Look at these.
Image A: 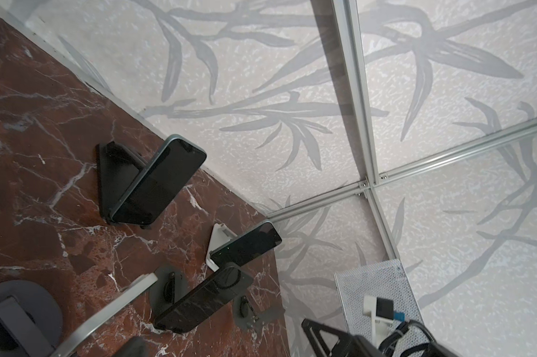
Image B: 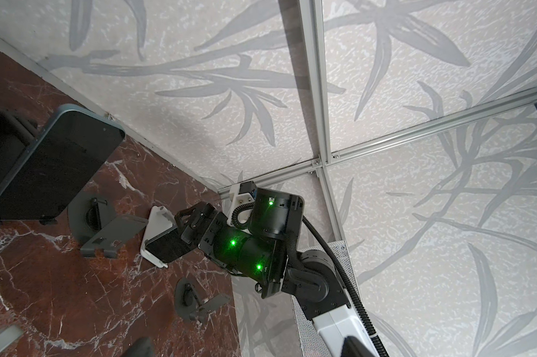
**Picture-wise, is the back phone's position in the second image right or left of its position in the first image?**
left

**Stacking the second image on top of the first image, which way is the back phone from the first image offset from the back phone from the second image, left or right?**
right

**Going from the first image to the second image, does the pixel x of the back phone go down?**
yes

